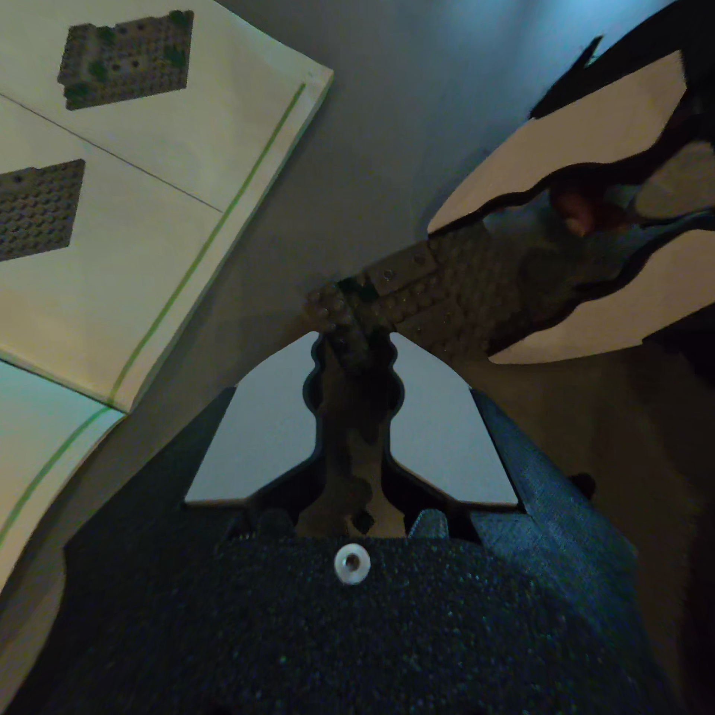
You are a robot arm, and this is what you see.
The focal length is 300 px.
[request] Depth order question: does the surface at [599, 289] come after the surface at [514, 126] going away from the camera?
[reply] no
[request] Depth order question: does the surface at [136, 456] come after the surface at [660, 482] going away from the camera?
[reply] no
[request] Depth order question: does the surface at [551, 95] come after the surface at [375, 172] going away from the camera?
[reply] no
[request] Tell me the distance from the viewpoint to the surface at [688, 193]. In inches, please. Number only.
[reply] 4.6
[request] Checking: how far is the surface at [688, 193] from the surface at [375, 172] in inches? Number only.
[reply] 5.3
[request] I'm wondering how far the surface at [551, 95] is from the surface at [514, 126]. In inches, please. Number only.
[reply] 3.4
